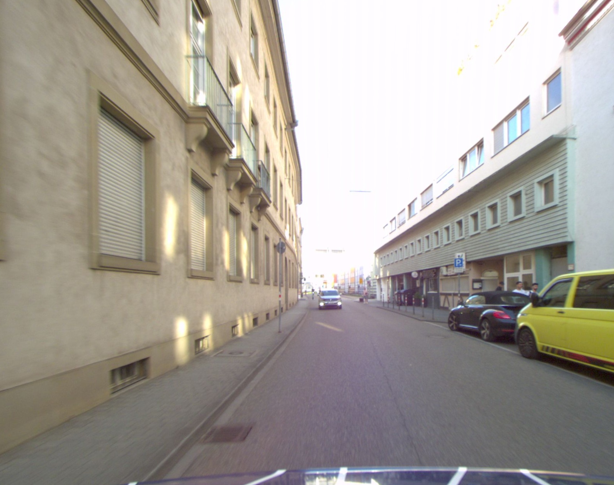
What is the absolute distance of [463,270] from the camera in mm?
18277

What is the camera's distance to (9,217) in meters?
3.64

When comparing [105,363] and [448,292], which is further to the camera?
[448,292]

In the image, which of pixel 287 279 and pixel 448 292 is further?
pixel 287 279

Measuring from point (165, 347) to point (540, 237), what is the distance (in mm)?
12532

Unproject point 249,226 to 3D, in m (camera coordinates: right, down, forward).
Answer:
(-1.93, -0.50, 12.97)

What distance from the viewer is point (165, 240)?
655cm

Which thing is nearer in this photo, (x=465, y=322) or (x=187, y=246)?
(x=187, y=246)

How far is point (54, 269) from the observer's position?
4.09 m

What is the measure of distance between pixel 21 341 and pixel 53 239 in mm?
1113

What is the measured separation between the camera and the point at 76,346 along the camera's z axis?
4268 mm

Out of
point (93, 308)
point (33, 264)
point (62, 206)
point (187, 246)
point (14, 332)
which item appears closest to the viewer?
point (14, 332)

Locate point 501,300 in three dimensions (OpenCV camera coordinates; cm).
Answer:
(572, 167, 957)

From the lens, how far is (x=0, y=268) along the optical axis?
3.51 metres

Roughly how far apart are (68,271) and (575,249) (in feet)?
42.4

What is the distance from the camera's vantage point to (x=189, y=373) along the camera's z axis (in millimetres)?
6730

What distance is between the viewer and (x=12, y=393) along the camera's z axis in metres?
3.43

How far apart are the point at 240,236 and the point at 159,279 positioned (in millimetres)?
5552

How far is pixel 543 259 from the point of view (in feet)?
39.7

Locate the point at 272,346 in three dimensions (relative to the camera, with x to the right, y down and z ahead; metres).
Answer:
(-0.91, 2.97, 9.76)

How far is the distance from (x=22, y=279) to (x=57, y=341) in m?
0.77

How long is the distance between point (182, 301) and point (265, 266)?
8.68 m

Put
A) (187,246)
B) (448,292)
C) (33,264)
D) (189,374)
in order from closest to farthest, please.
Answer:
(33,264) < (189,374) < (187,246) < (448,292)
